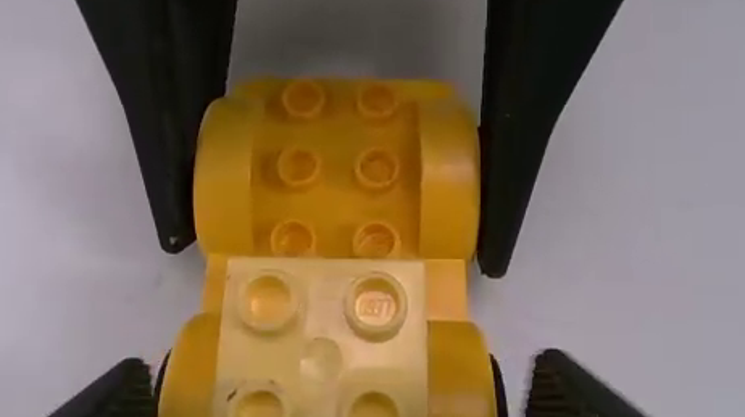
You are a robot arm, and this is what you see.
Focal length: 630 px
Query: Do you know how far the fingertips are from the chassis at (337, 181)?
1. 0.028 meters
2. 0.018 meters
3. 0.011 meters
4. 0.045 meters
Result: 4.
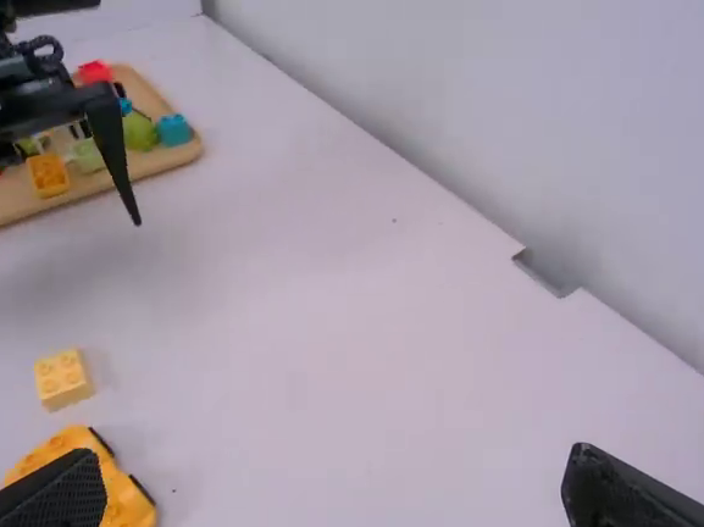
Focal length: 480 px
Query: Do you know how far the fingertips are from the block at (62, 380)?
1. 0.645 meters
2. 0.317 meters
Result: 2.
